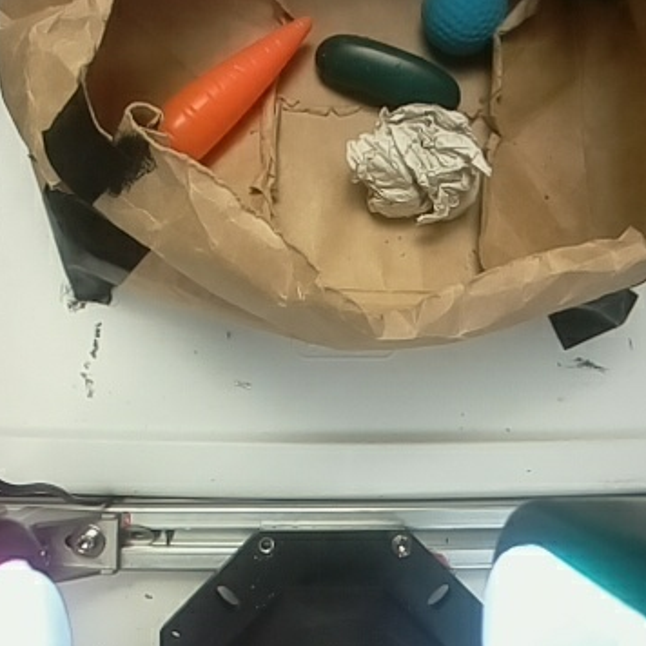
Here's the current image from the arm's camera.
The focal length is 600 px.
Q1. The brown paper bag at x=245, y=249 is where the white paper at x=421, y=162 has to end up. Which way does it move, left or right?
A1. Left.

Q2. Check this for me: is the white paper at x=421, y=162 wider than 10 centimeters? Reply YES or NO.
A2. NO.

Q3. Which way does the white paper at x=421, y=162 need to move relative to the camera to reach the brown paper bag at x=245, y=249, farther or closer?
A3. Closer.

